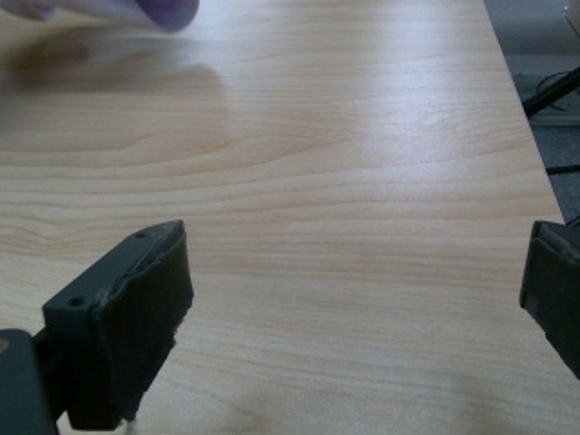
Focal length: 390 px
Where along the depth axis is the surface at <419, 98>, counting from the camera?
Around 219mm.
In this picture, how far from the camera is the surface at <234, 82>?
Around 255mm.
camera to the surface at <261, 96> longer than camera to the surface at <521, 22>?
Nope.
